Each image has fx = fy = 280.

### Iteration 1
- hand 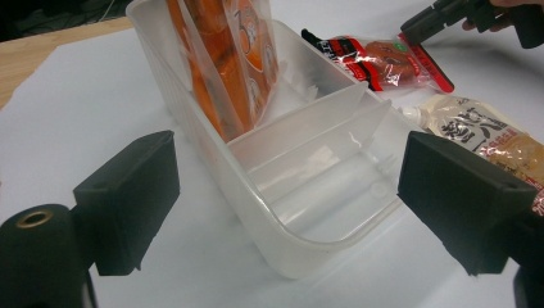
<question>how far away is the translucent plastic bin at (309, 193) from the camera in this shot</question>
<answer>The depth is 223 mm.</answer>

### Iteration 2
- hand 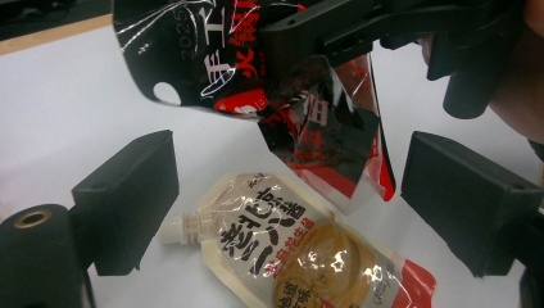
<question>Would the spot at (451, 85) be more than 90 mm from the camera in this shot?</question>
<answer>yes</answer>
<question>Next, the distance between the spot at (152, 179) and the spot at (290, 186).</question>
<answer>It comes to 145 mm.</answer>
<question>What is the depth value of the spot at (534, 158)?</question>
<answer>Maybe 291 mm.</answer>

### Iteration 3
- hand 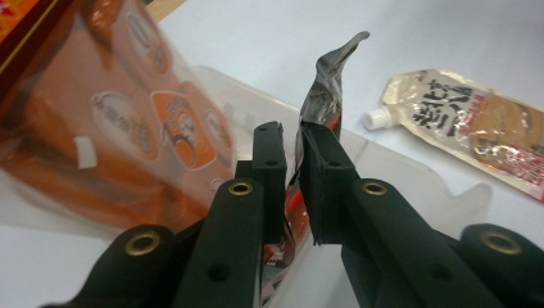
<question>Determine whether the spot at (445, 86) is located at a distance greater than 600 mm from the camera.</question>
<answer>no</answer>
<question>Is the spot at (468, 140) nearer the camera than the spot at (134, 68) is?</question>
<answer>no</answer>
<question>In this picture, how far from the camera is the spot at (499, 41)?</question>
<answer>298 mm, roughly.</answer>

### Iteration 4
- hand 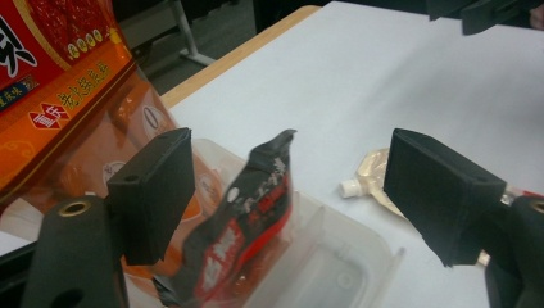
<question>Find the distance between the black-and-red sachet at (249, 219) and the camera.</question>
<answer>That's 161 mm.</answer>
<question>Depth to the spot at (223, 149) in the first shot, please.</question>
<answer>The camera is 130 mm from the spot at (223, 149) in the first shot.</answer>
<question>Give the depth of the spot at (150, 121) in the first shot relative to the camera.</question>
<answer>Around 265 mm.</answer>
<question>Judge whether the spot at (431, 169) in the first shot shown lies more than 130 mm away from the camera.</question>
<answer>no</answer>
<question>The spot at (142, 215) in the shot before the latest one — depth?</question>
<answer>That's 116 mm.</answer>
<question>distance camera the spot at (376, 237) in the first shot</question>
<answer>Around 204 mm.</answer>
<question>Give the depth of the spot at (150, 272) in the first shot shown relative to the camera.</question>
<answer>Somewhere near 181 mm.</answer>
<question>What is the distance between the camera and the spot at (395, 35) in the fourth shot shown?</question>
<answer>501 mm.</answer>
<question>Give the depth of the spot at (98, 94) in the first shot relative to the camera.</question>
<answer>284 mm, roughly.</answer>
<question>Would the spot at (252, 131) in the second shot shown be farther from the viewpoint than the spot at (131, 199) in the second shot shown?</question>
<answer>yes</answer>
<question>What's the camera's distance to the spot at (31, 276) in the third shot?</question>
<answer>Depth: 219 mm.</answer>
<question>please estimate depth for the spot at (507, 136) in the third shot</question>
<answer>About 228 mm from the camera.</answer>
